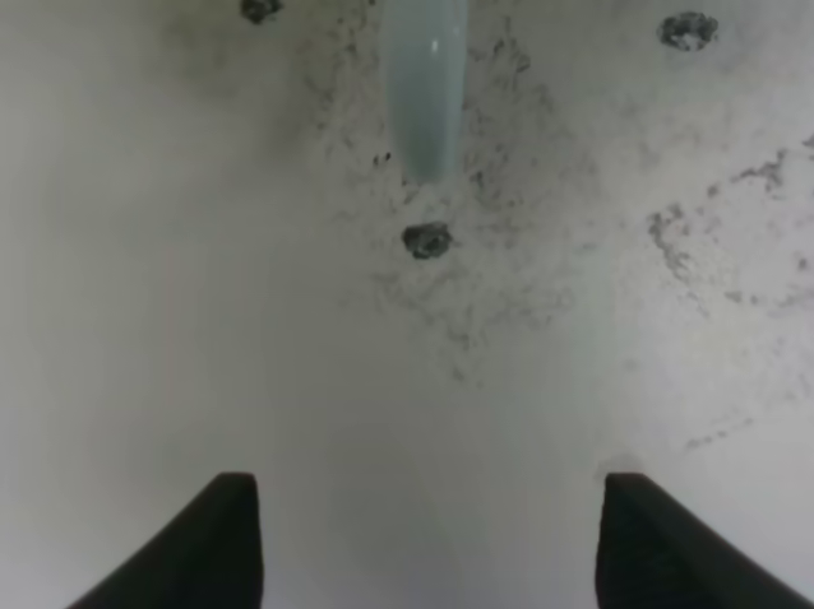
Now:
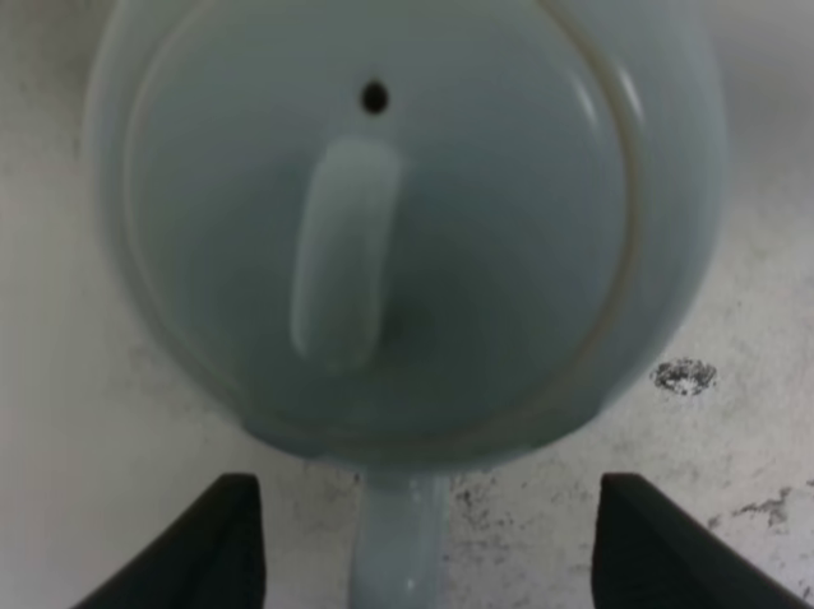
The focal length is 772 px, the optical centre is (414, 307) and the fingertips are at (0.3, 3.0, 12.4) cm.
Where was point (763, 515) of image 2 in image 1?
[761, 179]
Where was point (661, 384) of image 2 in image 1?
[666, 40]
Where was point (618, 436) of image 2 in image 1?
[625, 100]
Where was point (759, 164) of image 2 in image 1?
out of view
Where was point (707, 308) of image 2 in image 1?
out of view
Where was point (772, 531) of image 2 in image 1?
[769, 197]
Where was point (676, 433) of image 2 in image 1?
[680, 93]
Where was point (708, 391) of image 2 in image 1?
[710, 46]
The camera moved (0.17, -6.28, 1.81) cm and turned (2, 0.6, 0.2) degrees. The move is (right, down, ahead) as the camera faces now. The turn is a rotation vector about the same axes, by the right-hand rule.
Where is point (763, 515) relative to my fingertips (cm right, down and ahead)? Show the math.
In image 1: (761, 179)
Lens distortion: small
Without the rotation = (761, 179) rotated by (-2, -0.6, -0.2) degrees = (749, 206)
Shift in y = 206 - 515 = -309 px
Pixels from centre = 206 - 307 = -101 px
Depth = (focal length * move down - pixels from centre * move ahead) / shift = (772 * (-6.28) - (-101) * 1.81) / (-309) = (-4848.16 - (-182.81)) / (-309) = -4665.35 / (-309) = 15.1 cm
Right of the camera = (x - centre x) * depth / focal length = (763 - 414) * 15.1 / 772 = 6.8 cm
Down from the camera = (y - centre y) * depth / focal length = (515 - 307) * 15.1 / 772 = 4.1 cm
Offset = (right, down, depth) - fingertips = (6.8, 4.1, 15.1) - (0.3, 3.0, 12.4) = (6.5, 1.1, 2.7) cm
Between the fingers? no
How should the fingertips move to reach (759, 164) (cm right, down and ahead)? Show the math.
In image 1: out of view, so can't triangulate
Estimated depth ~ 14.1 cm
Right of the camera = (x - centre x) * depth / focal length = (759 - 414) * 14.1 / 772 = 6.3 cm
Down from the camera = (y - centre y) * depth / focal length = (164 - 307) * 14.1 / 772 = -2.6 cm
Offset = (right, down, depth) - fingertips = (6.3, -2.6, 14.1) - (0.3, 3.0, 12.4) = (6.0, -5.6, 1.7) cm
Between the fingers? no
